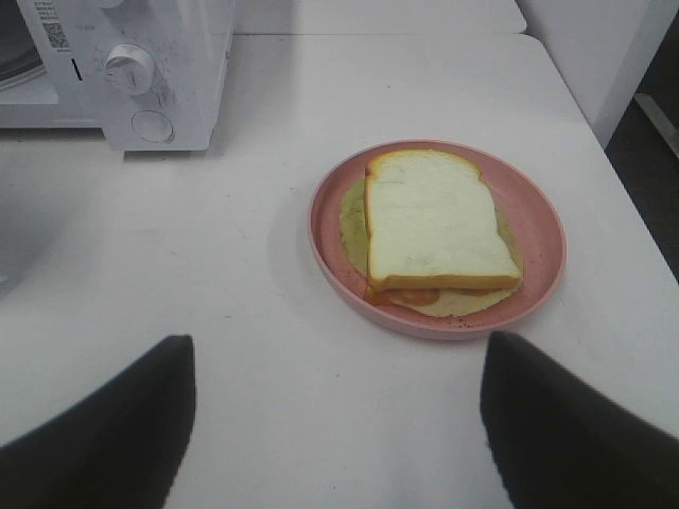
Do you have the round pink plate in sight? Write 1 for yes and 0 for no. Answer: 1
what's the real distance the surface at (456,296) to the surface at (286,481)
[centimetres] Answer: 17.4
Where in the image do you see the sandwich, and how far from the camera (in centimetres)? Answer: (430,217), 41.2 cm
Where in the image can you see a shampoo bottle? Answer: not found
